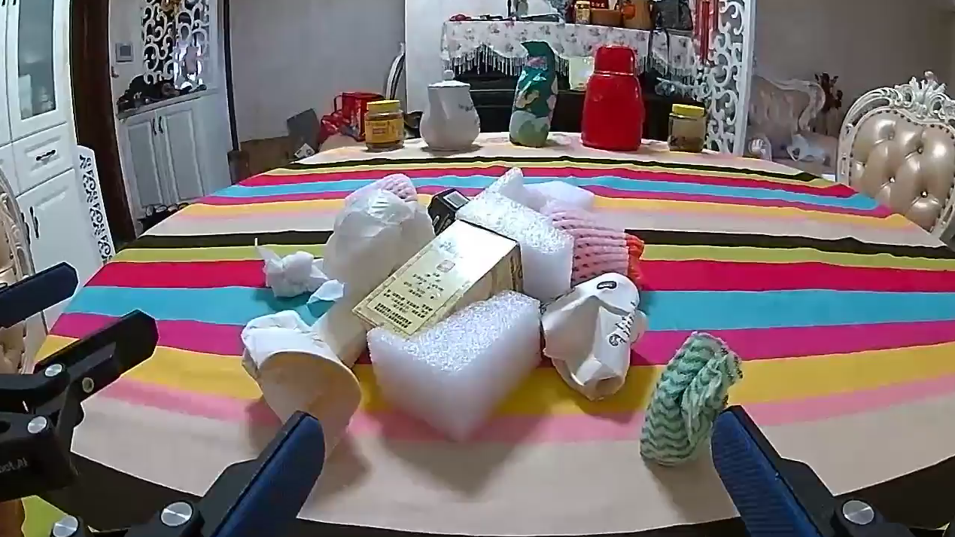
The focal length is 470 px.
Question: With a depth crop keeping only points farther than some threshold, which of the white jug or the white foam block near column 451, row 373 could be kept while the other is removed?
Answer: the white jug

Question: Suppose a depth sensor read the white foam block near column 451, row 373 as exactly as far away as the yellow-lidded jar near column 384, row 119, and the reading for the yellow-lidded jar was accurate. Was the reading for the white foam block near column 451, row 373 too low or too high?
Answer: too high

